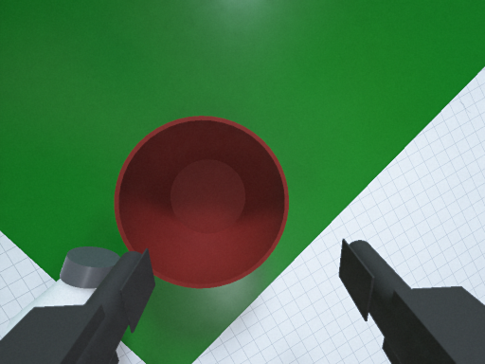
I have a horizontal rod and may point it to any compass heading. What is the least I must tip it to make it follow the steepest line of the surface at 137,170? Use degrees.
74

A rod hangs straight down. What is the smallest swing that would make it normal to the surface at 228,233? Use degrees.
56

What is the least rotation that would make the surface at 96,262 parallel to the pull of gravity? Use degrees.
0

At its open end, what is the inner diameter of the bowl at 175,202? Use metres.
0.096

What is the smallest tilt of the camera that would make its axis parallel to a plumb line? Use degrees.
6

